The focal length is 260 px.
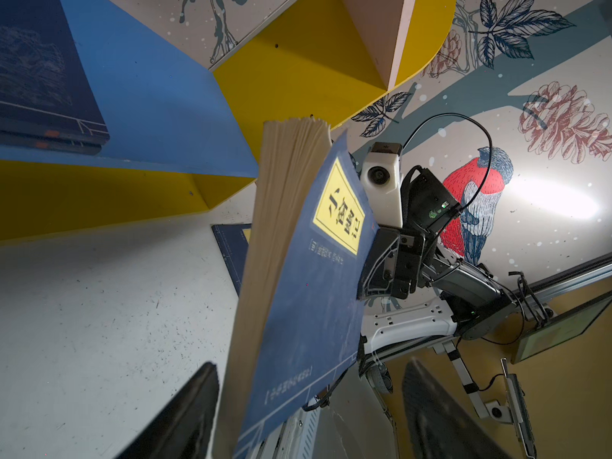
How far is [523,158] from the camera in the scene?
2.208 ft

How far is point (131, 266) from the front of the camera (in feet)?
1.098

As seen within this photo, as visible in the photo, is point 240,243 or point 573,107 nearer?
point 240,243

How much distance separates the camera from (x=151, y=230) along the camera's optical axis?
386 mm

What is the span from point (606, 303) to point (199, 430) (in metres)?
0.904

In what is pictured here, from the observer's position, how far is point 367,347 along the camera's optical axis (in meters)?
0.535

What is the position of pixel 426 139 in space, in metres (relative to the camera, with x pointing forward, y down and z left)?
(0.718, -0.238, -0.340)

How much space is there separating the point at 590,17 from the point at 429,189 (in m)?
0.706

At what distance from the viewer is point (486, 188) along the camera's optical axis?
2.331 ft

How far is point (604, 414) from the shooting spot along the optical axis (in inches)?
31.91

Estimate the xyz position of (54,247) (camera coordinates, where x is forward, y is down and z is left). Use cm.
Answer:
(27.2, 1.7, 26.0)

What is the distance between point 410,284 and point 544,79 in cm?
71.7

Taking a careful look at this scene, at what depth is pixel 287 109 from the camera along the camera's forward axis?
0.451 metres

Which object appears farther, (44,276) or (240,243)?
(240,243)

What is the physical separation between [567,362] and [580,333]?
97 mm

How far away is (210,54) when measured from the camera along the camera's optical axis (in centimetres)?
75.5

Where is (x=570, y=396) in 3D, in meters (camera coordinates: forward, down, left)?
(0.827, 0.501, -0.852)

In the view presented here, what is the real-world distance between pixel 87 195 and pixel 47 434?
0.730 ft

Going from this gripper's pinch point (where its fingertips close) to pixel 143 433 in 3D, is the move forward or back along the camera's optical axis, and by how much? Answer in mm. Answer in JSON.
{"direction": "back", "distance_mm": 30}

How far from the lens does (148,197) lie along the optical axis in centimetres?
39.2

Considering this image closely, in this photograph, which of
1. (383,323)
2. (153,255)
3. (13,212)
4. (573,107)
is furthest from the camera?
(573,107)

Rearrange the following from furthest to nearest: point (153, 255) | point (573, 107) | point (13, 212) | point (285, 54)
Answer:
point (573, 107)
point (285, 54)
point (153, 255)
point (13, 212)

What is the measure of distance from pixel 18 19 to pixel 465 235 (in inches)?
34.87

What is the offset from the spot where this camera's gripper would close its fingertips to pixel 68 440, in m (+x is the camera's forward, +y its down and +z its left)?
(0.127, 0.116, 0.199)

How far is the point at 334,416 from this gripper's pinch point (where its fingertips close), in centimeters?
62.7

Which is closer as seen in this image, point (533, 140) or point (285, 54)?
point (285, 54)

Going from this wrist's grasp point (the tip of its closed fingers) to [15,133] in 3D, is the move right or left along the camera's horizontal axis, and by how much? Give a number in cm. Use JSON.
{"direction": "left", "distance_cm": 15.7}
